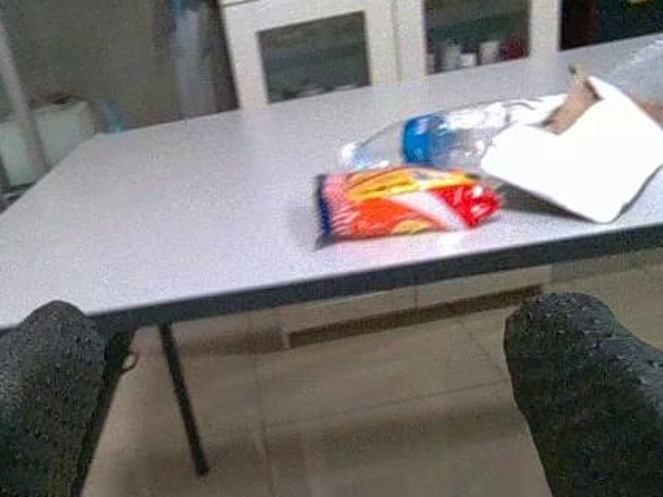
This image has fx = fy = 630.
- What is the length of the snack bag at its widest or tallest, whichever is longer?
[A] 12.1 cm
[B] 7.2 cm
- [A] 12.1 cm
